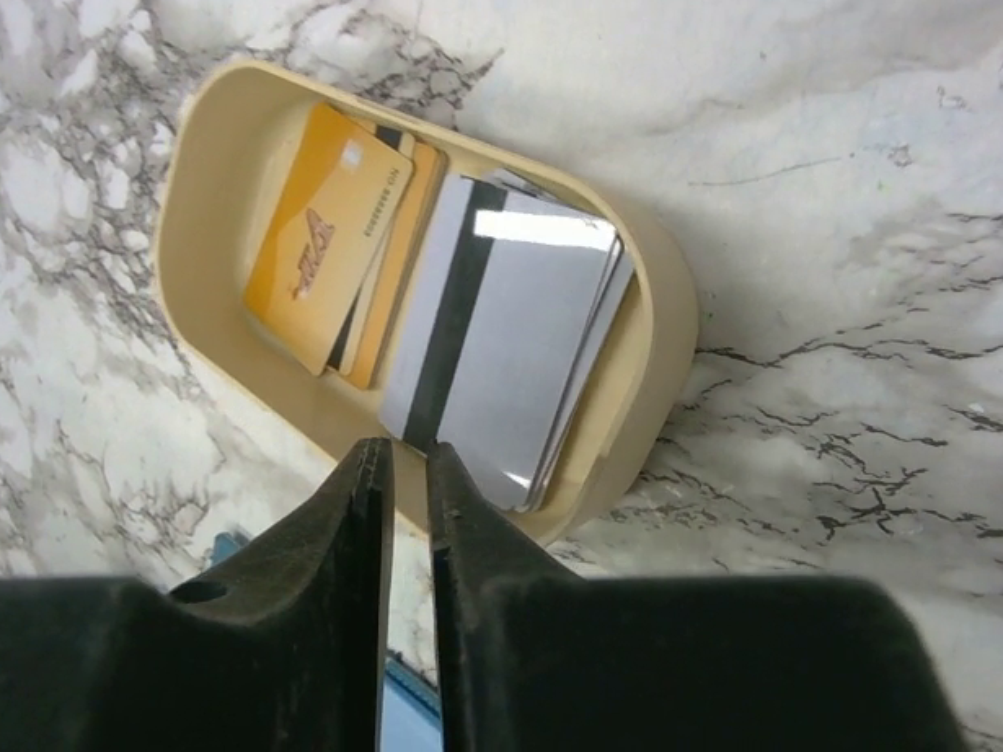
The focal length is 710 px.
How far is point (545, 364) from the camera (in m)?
0.199
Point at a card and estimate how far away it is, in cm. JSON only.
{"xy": [349, 173], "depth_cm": 24.5}
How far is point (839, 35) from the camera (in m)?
0.164
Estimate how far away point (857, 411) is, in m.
0.166
